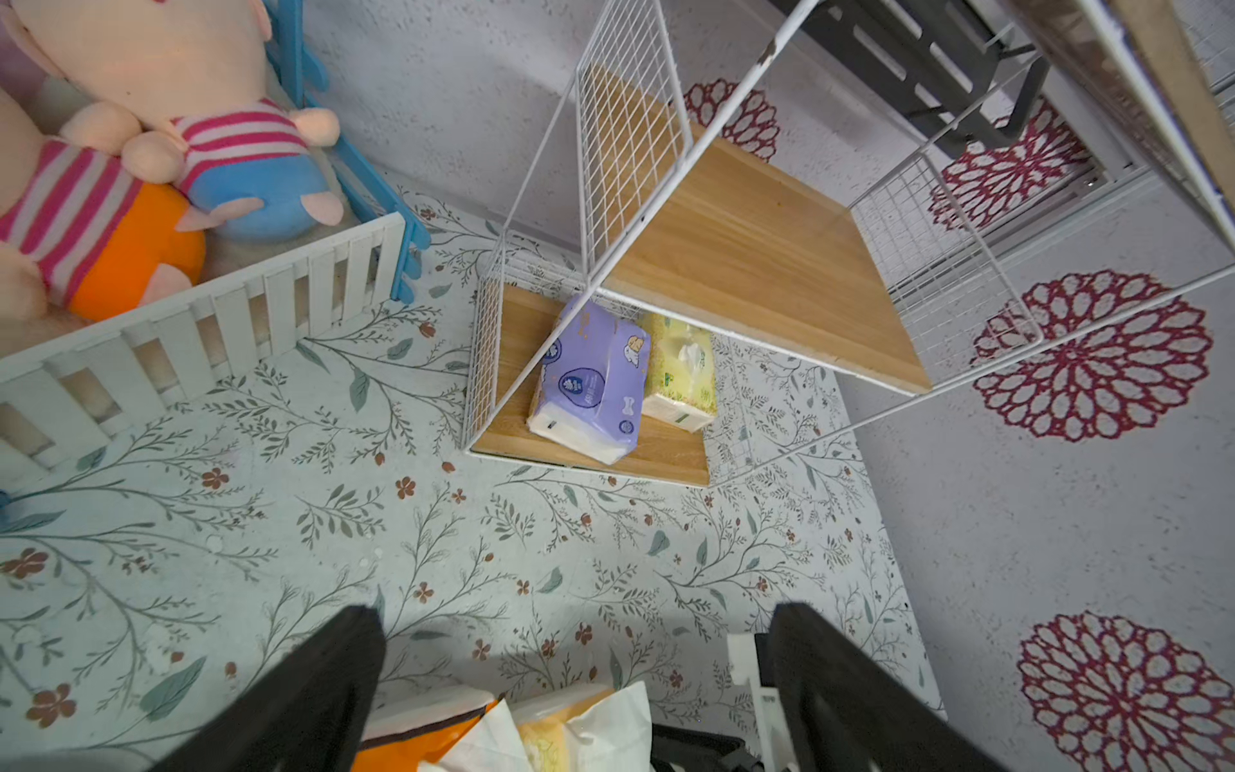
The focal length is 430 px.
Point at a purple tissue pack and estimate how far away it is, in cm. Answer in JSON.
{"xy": [594, 365], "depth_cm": 42.9}
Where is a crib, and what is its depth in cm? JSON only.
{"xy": [242, 317], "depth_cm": 29.5}
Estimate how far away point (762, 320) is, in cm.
26.3
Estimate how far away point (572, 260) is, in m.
0.571
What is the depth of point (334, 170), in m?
0.385
